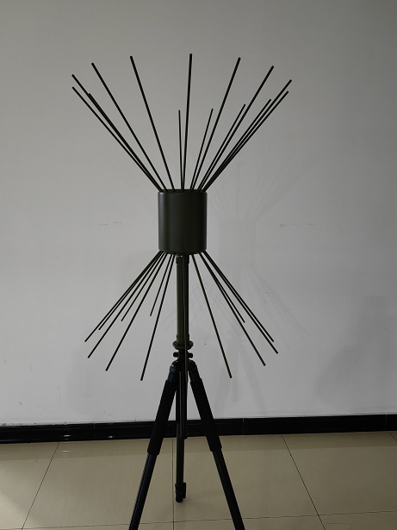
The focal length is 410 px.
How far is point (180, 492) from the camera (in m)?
1.750
